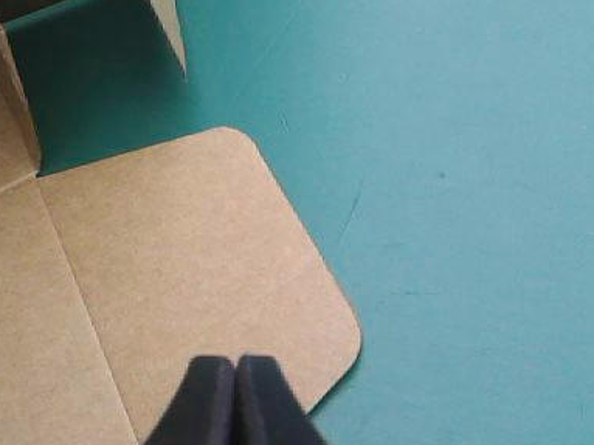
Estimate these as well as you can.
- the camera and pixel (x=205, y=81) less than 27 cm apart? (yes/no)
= no
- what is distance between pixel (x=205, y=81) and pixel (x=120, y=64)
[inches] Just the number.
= 1.9
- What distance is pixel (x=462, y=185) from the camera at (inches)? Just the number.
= 12.9
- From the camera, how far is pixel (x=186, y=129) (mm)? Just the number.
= 357
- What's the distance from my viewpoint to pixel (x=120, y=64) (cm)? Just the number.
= 37.9
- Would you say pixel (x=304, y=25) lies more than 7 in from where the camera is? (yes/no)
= yes
